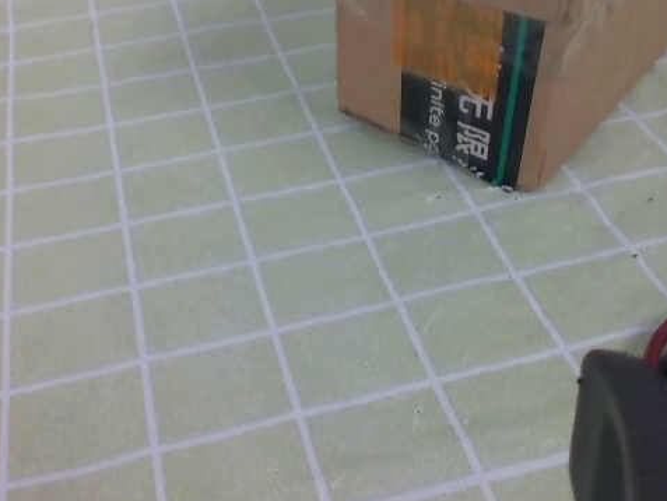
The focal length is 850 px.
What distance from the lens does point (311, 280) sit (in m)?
0.332

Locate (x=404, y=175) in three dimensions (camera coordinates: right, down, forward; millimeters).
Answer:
(32, -34, 379)

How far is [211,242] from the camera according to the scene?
0.351 m

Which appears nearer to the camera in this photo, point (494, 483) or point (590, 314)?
point (494, 483)

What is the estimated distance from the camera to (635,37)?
1.261 feet

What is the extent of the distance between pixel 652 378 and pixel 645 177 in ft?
0.953

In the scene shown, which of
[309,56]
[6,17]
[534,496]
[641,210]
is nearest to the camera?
[534,496]

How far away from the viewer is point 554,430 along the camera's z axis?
0.277 m

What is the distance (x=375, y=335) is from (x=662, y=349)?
99 millimetres

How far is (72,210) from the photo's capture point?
1.217 feet

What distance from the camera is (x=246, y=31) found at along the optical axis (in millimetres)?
485

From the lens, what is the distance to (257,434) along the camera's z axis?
28.0 cm

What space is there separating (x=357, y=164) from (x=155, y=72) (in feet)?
0.455

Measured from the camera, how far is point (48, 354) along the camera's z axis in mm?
310

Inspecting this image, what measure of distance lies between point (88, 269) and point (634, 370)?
27.4 cm

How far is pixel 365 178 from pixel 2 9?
0.283 m

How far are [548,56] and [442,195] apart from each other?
3.01 inches

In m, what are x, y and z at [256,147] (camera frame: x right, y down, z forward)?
(-0.036, -0.049, 0.401)

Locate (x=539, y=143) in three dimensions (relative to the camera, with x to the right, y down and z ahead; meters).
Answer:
(0.083, -0.043, 0.346)

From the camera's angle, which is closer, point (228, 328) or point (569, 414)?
point (569, 414)

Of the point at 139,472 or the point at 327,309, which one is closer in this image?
the point at 139,472

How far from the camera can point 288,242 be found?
349 millimetres

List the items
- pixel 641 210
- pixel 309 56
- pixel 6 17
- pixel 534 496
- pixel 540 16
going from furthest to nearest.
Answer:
pixel 6 17 → pixel 309 56 → pixel 641 210 → pixel 540 16 → pixel 534 496
